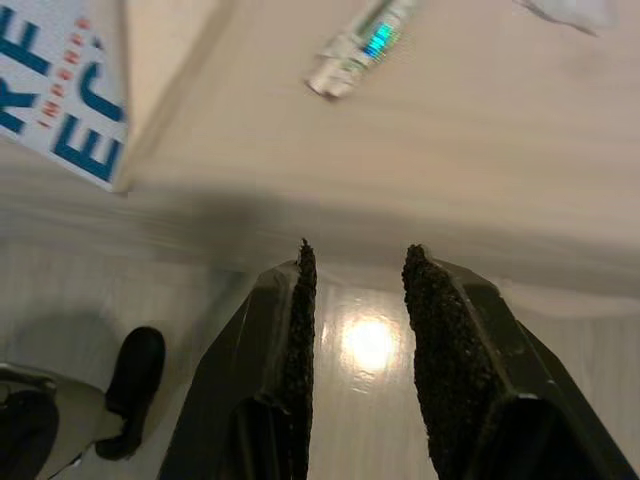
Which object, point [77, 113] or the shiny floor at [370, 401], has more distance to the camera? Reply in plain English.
The shiny floor at [370, 401], I'd say.
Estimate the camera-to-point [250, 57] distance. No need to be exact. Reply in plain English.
Its depth is about 24 centimetres.
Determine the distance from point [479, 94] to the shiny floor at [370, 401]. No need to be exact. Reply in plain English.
It comes to 52 centimetres.
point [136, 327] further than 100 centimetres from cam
Nope
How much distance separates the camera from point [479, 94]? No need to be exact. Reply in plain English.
The camera is 25 centimetres from point [479, 94].
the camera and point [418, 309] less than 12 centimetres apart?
Yep
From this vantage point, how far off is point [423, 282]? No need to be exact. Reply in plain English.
Roughly 9 centimetres.
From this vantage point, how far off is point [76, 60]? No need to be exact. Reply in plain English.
It's 23 centimetres away.
